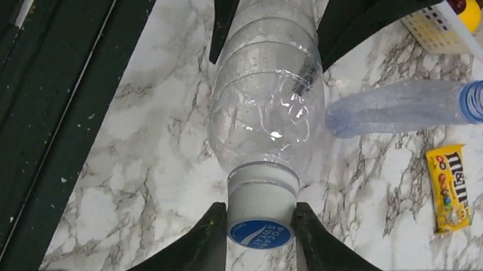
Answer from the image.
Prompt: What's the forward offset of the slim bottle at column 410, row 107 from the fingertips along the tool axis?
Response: The remaining forward travel before the fingers are even with the slim bottle at column 410, row 107 is 16.3 cm.

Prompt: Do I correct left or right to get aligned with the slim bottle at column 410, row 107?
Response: To center on the slim bottle at column 410, row 107, the arm must translate right.

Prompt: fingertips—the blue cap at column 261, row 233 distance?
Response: The gap from the gripper tips to the blue cap at column 261, row 233 is around 1.0 cm.

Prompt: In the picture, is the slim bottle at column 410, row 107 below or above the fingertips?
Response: In the picture, the slim bottle at column 410, row 107 is above the fingertips.

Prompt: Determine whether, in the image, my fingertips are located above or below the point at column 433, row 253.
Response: In the image, the fingertips are above the point at column 433, row 253.

